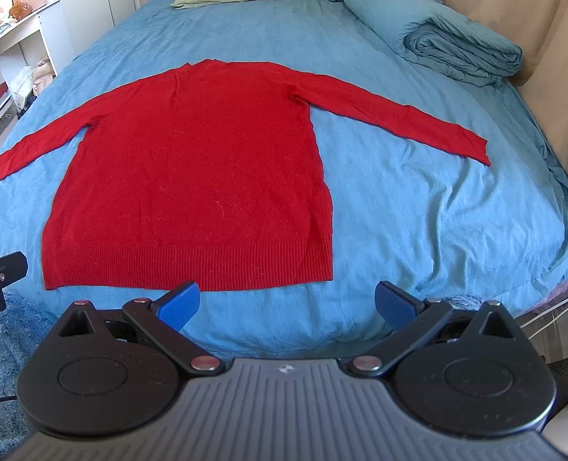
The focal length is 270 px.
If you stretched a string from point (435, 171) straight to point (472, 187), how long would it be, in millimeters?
77 mm
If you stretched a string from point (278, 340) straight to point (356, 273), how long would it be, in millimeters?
122 mm
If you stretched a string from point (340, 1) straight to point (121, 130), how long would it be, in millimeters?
1347 mm
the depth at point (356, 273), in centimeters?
32.3 cm
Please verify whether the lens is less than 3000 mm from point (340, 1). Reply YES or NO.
YES
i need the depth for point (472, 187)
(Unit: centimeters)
39.0 cm
